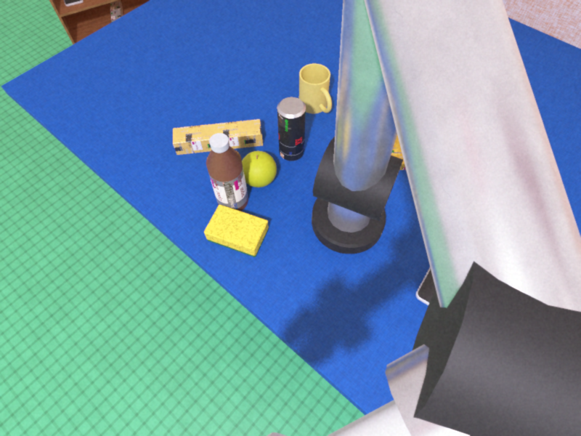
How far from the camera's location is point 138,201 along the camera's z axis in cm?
80.2

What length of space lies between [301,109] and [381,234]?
274 mm

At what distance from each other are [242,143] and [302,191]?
0.555 feet

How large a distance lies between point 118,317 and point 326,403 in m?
0.76

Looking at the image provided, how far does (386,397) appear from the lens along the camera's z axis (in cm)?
62.2

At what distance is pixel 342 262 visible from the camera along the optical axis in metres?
0.73

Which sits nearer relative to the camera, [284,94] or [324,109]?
[324,109]

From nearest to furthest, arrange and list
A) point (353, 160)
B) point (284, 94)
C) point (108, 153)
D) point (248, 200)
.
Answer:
point (353, 160) < point (248, 200) < point (108, 153) < point (284, 94)

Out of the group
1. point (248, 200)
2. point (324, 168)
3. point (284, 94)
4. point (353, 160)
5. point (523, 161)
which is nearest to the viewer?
point (523, 161)

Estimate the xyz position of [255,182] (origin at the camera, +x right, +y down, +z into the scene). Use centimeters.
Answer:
(-6.8, -6.8, 77.8)

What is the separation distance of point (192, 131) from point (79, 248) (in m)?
0.97

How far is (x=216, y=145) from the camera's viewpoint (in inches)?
25.29

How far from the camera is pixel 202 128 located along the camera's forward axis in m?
0.85

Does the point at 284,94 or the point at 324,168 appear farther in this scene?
the point at 284,94

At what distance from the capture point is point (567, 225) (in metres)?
0.21

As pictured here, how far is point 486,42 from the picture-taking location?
22.2 cm

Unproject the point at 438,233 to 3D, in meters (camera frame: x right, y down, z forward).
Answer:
(0.083, 0.009, 0.228)

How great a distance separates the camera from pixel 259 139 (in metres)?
0.85

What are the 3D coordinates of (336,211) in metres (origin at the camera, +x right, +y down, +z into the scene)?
(0.078, -0.012, 0.687)

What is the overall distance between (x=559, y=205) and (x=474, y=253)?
0.05m

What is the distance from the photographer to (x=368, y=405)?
0.62 m

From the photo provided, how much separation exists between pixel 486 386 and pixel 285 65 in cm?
93.8

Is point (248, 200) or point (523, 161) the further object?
point (248, 200)
